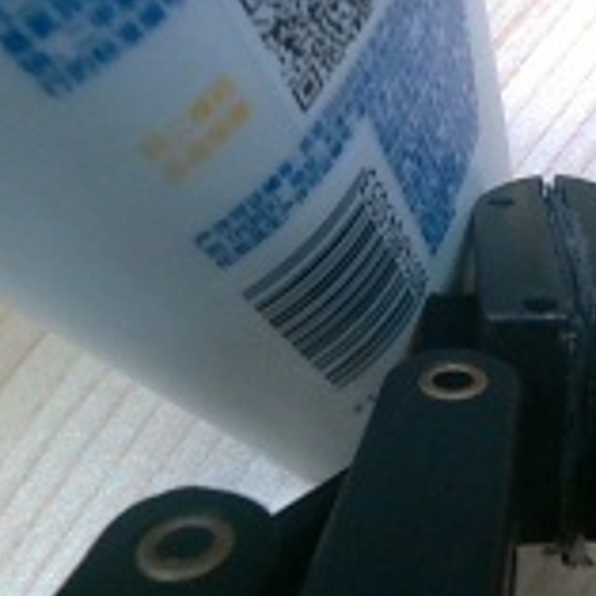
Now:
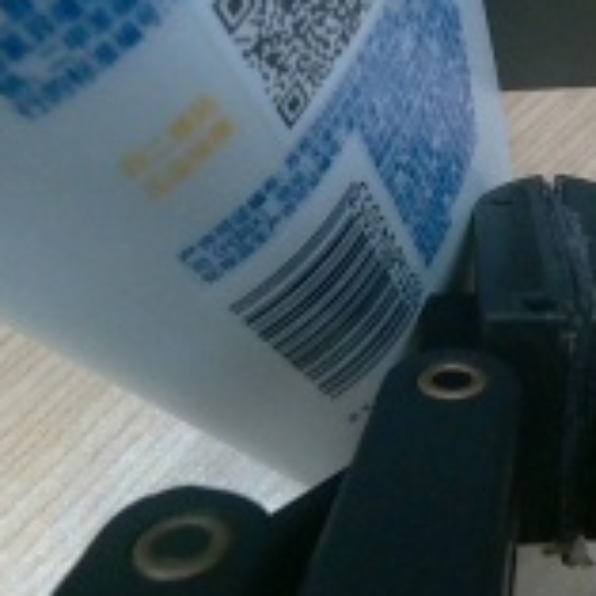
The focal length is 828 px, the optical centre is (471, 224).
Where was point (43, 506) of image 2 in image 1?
out of view
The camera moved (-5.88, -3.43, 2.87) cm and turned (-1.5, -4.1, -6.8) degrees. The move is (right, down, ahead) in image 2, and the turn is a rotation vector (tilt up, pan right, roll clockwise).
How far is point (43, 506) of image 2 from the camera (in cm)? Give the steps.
Same point in image 1: out of view, so can't triangulate
Depth ≈ 11.5 cm
